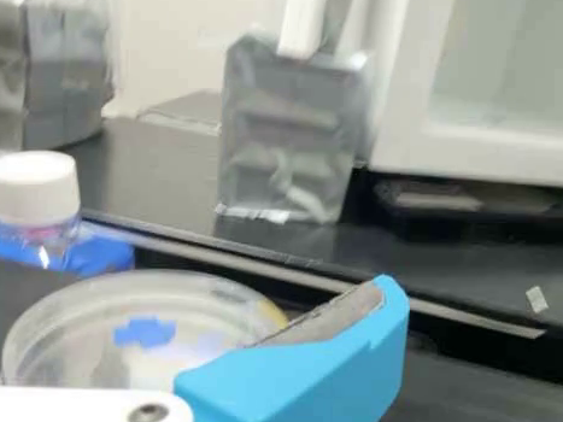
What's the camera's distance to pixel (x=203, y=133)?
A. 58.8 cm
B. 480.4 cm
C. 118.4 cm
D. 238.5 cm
A
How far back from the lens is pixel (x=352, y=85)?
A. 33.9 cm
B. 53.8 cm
A
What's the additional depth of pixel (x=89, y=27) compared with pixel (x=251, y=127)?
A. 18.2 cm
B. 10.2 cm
B
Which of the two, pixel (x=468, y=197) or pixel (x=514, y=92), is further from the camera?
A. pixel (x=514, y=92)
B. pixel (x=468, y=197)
A
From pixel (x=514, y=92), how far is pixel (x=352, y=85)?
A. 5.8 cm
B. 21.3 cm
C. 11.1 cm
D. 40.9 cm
D
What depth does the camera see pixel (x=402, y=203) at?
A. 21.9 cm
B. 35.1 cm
B
